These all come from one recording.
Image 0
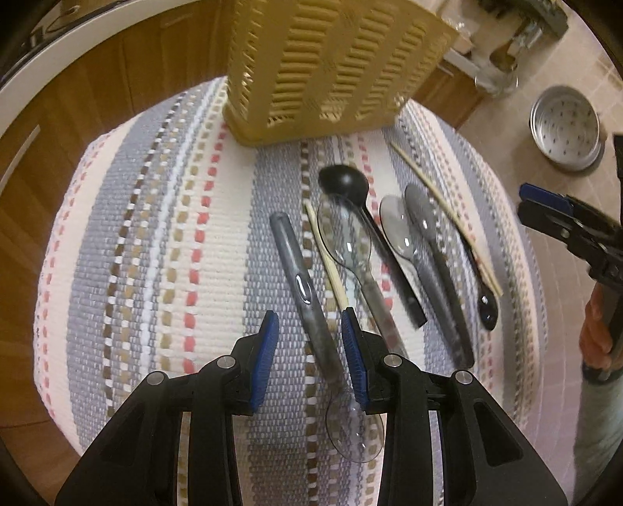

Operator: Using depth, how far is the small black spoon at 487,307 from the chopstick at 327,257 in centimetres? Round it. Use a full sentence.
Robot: The chopstick at 327,257 lies at a distance from the small black spoon at 487,307 of about 18 centimetres.
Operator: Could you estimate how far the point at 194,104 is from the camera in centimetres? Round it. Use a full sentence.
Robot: The point at 194,104 sits 18 centimetres from the camera.
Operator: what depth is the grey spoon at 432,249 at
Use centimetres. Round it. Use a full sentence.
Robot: In this image, the depth of the grey spoon at 432,249 is roughly 19 centimetres.
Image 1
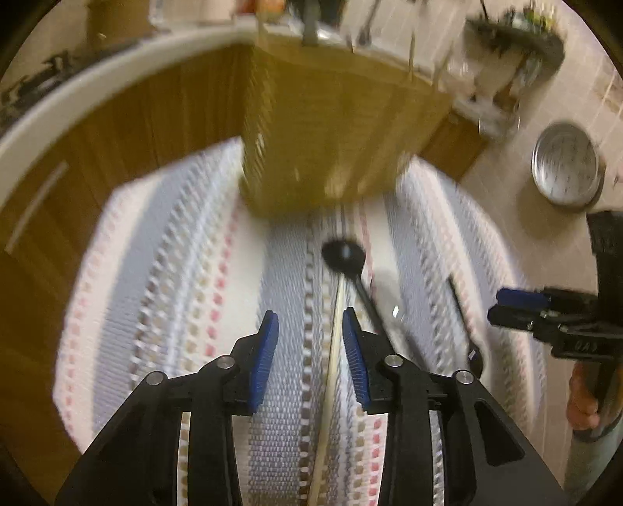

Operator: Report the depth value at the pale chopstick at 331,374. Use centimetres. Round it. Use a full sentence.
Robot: From where the picture was taken, the pale chopstick at 331,374 is about 16 centimetres away.
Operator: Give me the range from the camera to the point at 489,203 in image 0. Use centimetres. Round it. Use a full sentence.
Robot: In camera coordinates, the point at 489,203 in image 0 has a depth of 25 centimetres.
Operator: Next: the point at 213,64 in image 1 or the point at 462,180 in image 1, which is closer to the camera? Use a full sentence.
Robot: Between the point at 213,64 in image 1 and the point at 462,180 in image 1, the one closer to the camera is the point at 213,64 in image 1.
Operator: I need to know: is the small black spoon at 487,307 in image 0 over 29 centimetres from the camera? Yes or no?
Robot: No
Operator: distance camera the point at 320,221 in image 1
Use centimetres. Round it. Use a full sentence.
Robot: The camera sees the point at 320,221 in image 1 at a depth of 22 centimetres.
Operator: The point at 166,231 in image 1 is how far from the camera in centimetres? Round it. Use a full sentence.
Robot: In camera coordinates, the point at 166,231 in image 1 has a depth of 18 centimetres.
